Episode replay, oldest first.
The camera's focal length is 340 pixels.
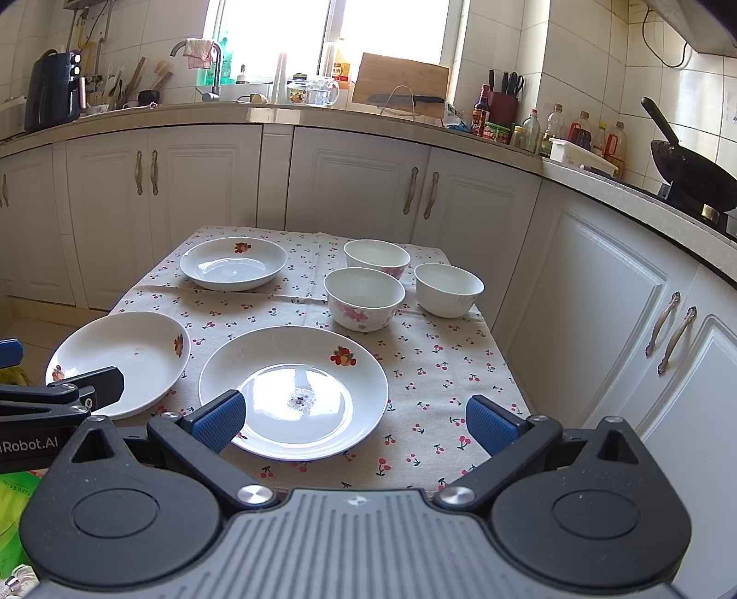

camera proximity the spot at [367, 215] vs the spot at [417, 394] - The spot at [417, 394].
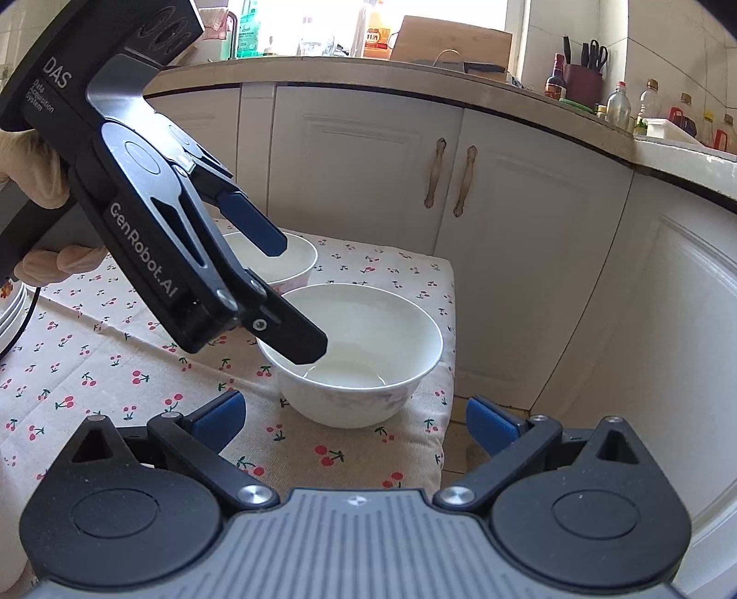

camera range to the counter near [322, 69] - 50.8 cm.
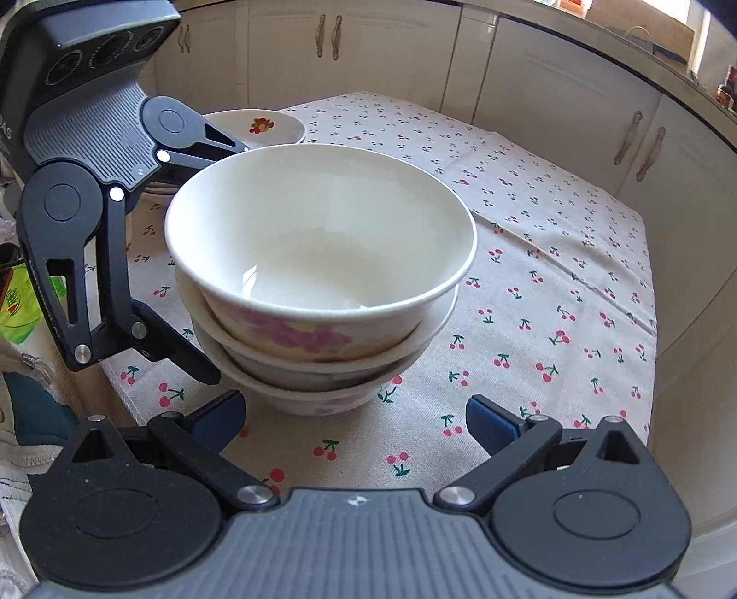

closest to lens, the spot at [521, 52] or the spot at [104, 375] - The spot at [104, 375].
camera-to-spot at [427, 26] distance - 58.0 cm.
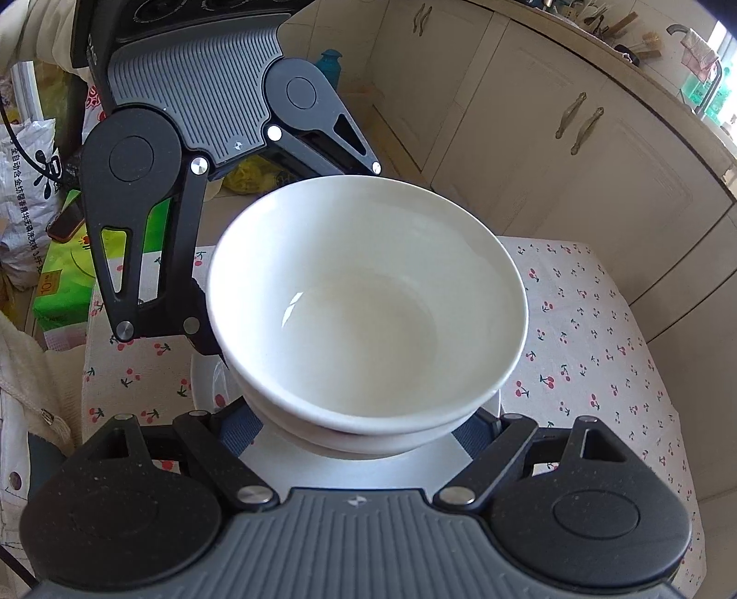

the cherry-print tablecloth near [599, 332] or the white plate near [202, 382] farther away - The cherry-print tablecloth.
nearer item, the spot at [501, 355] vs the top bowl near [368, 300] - The spot at [501, 355].
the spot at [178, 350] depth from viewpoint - 21.0 cm.
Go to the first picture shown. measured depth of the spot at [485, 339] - 48.0 cm.
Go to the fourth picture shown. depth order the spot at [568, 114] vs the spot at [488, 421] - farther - The spot at [568, 114].
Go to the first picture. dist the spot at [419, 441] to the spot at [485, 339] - 22.8 cm.
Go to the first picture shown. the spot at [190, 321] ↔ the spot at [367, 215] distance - 67.5 cm.
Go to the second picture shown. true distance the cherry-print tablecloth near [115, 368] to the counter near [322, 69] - 58.5 cm.
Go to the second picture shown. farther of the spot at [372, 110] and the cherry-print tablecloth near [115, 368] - The spot at [372, 110].
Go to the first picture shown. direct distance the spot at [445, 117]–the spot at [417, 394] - 119.7 cm.
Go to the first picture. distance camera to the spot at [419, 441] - 31.3 cm.
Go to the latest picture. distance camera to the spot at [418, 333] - 14.2 cm.
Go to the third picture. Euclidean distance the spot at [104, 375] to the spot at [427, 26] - 89.0 cm.
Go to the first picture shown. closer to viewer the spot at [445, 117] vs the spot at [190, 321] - The spot at [190, 321].
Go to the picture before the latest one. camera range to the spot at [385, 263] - 14.9 cm.
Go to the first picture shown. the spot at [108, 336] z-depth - 34.9 cm.
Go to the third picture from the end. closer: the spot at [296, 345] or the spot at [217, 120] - The spot at [296, 345].
